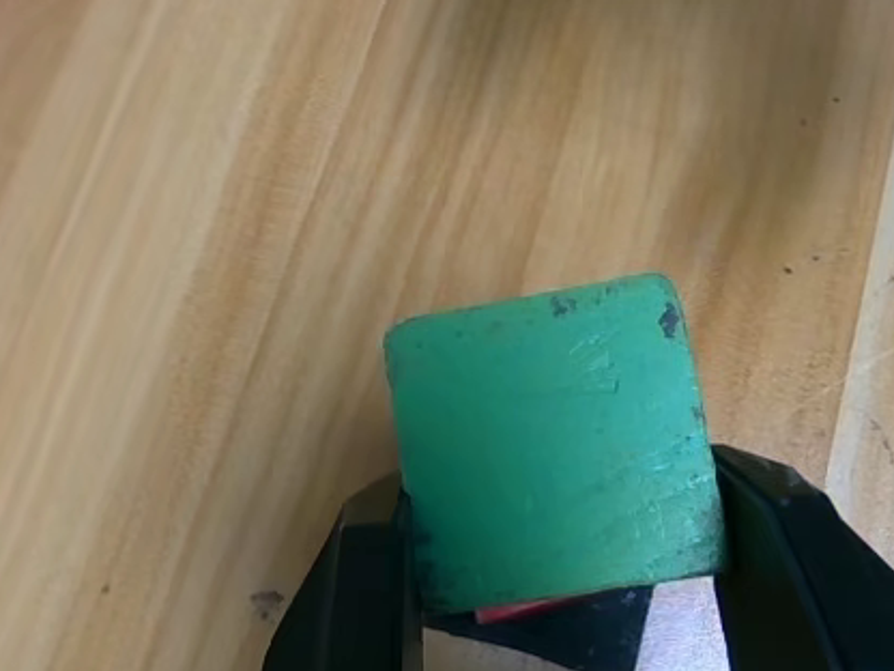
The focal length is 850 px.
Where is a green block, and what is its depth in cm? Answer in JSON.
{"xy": [557, 441], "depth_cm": 11.7}
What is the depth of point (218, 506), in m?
0.199
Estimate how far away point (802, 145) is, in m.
0.210
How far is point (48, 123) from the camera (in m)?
0.220
